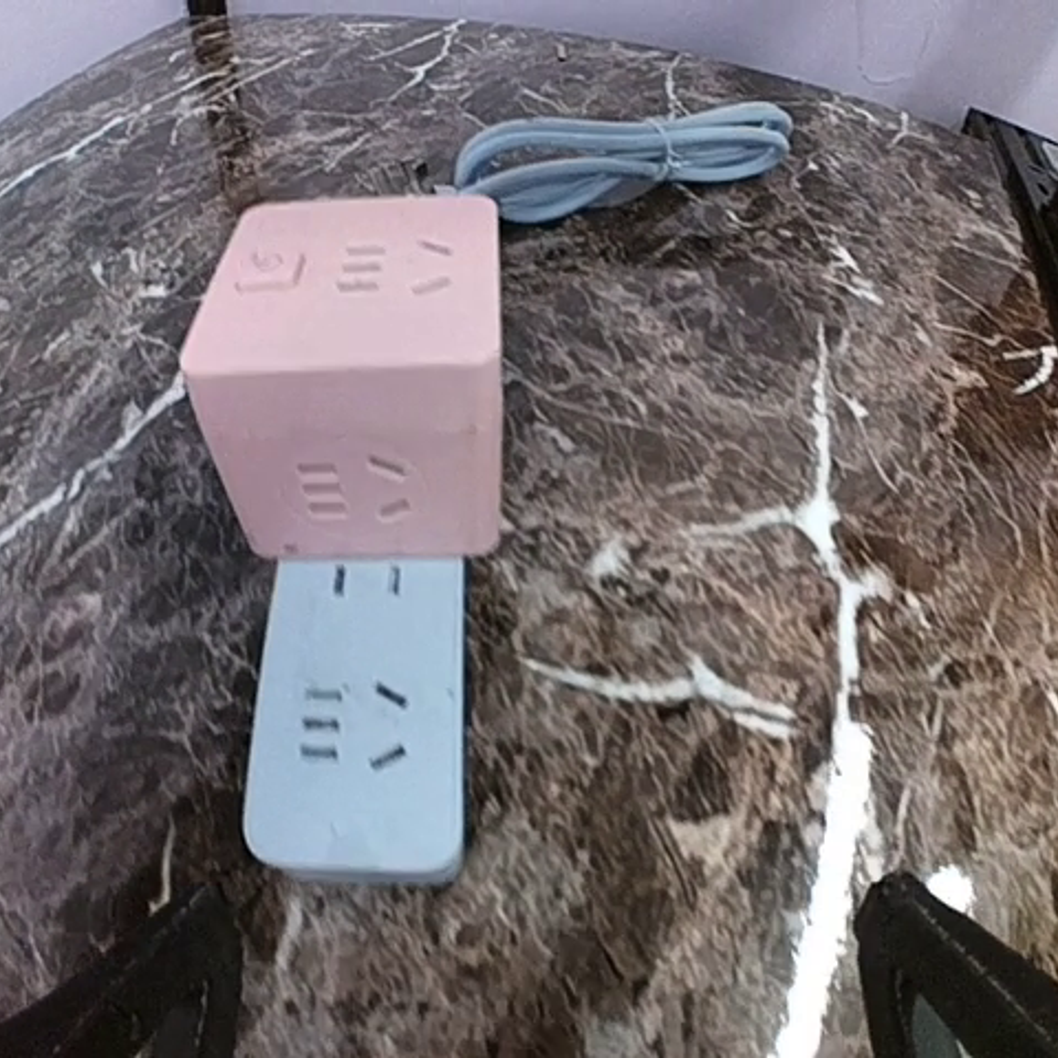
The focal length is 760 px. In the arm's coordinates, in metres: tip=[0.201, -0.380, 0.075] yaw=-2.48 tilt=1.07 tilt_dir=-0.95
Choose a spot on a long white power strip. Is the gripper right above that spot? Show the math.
Long white power strip: at (355, 732)
Spot straight below the gripper: (537, 968)
Gap right in the picture: about -0.037 m
Gap up in the picture: about 0.043 m
Picture right, in the arm's axes = (cos(yaw), sin(yaw)) = (cos(-2.48), sin(-2.48)) = (-0.789, -0.614)
Picture up, in the arm's axes = (-sin(yaw), cos(yaw)) = (0.614, -0.789)
Move = gap right * picture right + gap up * picture up = -0.037 * (-0.789, -0.614) + 0.043 * (0.614, -0.789) = (0.056, -0.011) m
Goal = tip + move = (0.201, -0.380) + (0.056, -0.011) = (0.257, -0.391) m
Length of the move = sqrt(0.056^2 + (-0.011)^2) = 0.057 m
Lined up (within 0.02 m)? 0.057 >= 0.02, so no
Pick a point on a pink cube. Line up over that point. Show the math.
Pink cube: at (342, 351)
Spot straight below the gripper: (537, 968)
Gap right in the picture: about -0.037 m
Gap up in the picture: about 0.087 m
Picture right, in the arm's axes = (cos(yaw), sin(yaw)) = (cos(-2.48), sin(-2.48)) = (-0.789, -0.614)
Picture up, in the arm's axes = (-sin(yaw), cos(yaw)) = (0.614, -0.789)
Move = gap right * picture right + gap up * picture up = -0.037 * (-0.789, -0.614) + 0.087 * (0.614, -0.789) = (0.083, -0.046) m
Goal = tip + move = (0.201, -0.380) + (0.083, -0.046) = (0.284, -0.426) m
Length of the move = sqrt(0.083^2 + (-0.046)^2) = 0.095 m
Lined up to begin with (within 0.02 m)? 0.095 >= 0.02, so no
